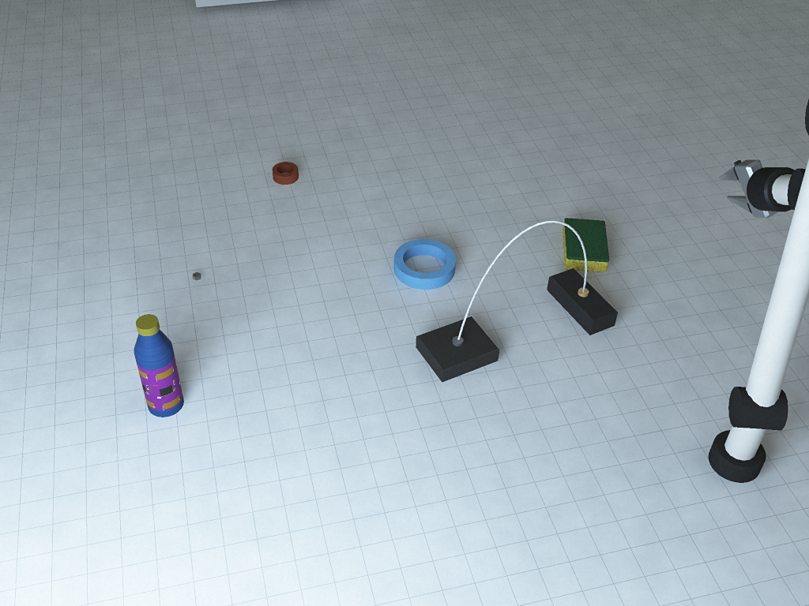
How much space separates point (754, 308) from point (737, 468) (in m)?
0.385

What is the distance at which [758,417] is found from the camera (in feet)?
3.961

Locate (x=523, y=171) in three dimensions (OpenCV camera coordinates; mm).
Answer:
(236, -261, 1833)

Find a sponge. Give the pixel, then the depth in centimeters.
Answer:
(592,244), 162.3 centimeters

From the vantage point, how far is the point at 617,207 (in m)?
1.754

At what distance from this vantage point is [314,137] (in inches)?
74.93

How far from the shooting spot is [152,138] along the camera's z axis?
6.189 feet

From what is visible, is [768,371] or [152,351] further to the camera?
[152,351]

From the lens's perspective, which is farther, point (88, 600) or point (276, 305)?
point (276, 305)

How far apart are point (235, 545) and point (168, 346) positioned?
289 millimetres

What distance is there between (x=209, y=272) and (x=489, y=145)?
65.6cm

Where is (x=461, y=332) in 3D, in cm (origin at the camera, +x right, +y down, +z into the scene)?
(9.0, 4.7, 145.5)

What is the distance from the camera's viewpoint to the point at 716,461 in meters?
1.290

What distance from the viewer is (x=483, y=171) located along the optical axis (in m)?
1.829

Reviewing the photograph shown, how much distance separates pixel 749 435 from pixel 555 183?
2.362 feet

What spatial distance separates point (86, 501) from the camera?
124.1cm

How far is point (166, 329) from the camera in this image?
1484mm

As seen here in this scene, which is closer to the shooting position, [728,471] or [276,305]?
[728,471]
